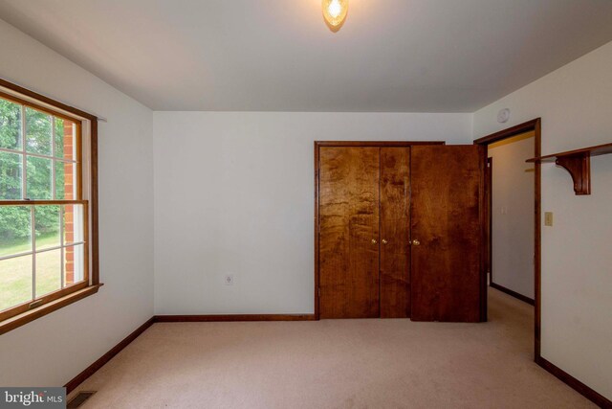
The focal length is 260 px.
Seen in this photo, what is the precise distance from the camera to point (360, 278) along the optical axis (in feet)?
10.0

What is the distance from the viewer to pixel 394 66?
202 centimetres

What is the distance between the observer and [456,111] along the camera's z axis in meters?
3.09

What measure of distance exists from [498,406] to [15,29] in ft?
12.7

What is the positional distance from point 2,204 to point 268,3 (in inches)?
74.2

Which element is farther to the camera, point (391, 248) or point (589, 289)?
point (391, 248)

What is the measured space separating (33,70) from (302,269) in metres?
2.74

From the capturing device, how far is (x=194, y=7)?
1.39 meters

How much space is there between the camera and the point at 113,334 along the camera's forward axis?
92.9 inches

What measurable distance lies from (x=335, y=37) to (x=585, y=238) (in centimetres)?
227

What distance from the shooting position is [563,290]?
80.0 inches

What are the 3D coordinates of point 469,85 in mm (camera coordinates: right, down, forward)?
(1490, -1078, 2371)

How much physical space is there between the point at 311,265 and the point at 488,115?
8.54 ft

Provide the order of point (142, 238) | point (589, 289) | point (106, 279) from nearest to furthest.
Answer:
point (589, 289), point (106, 279), point (142, 238)

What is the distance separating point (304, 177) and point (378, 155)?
0.90 m

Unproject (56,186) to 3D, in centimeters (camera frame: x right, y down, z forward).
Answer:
(-182, -13, 191)

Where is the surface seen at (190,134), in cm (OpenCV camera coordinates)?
(-134, -81, 304)

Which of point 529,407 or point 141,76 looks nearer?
point 529,407

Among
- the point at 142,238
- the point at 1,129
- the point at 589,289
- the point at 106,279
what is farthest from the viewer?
the point at 142,238

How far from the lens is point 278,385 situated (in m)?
1.96

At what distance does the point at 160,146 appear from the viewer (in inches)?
119

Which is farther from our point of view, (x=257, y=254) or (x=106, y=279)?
(x=257, y=254)

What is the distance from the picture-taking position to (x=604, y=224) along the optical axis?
177cm
